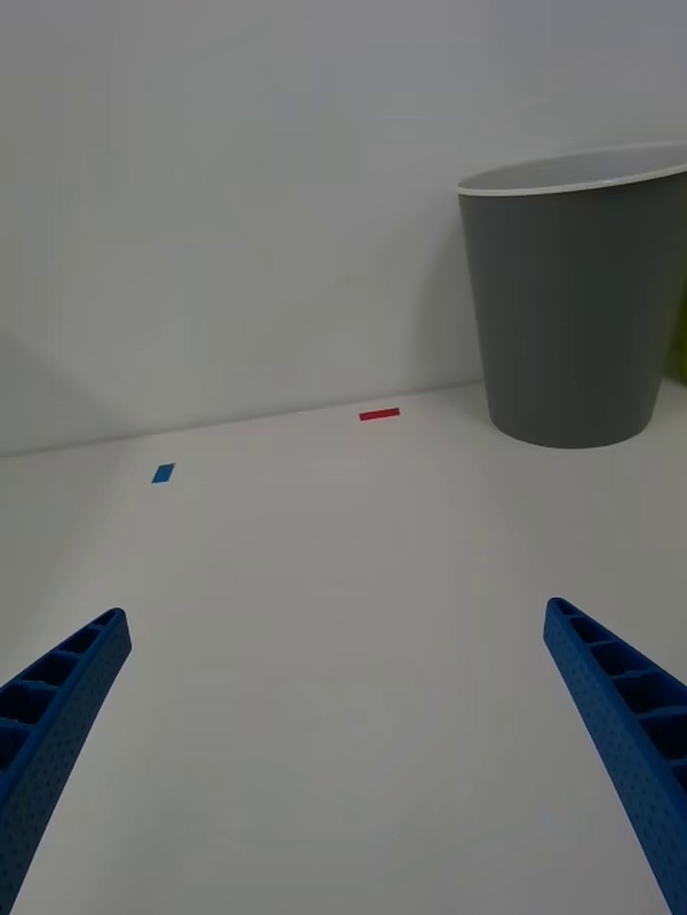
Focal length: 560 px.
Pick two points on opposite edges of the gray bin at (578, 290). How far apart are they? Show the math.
Real size ≈ 27.6 cm
Edge pixels: (571, 157), (610, 441)
Apparent size = sqrt((610 - 571)^2 + (441 - 157)^2) = 287 px
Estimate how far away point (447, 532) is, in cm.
44.5
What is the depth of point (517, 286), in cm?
45.2
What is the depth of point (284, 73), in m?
0.503
